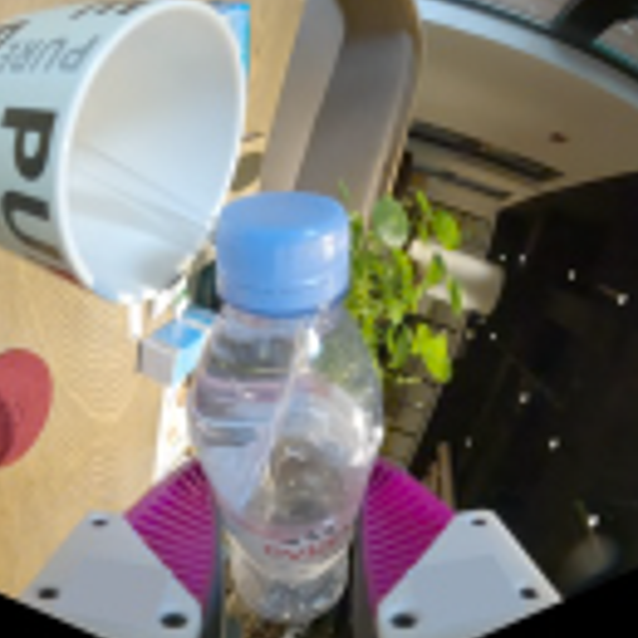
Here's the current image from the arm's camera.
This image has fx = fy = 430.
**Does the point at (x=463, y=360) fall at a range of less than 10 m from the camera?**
yes

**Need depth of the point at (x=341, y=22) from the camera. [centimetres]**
Maybe 111 cm.

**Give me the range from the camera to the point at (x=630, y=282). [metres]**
It's 2.65 m away.

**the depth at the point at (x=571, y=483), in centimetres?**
It's roughly 275 cm from the lens.

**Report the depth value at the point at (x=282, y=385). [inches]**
Depth: 4 in.

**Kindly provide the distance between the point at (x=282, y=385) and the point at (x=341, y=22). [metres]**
approx 1.39 m

